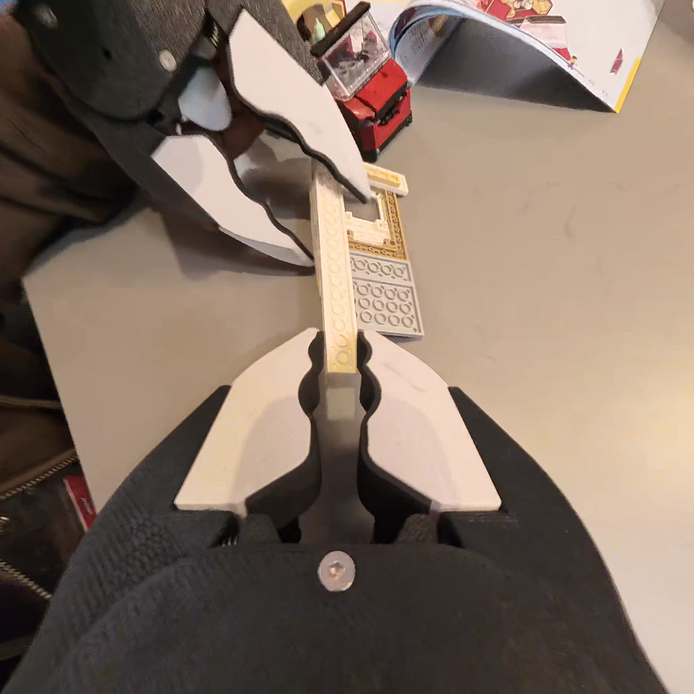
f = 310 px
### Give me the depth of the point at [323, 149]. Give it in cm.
16cm

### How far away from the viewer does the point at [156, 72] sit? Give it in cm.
14cm

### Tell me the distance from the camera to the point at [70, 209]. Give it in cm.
25cm

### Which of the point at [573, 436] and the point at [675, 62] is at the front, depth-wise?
the point at [573, 436]

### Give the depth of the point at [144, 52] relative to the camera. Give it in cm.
13cm

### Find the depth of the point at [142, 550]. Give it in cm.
5cm

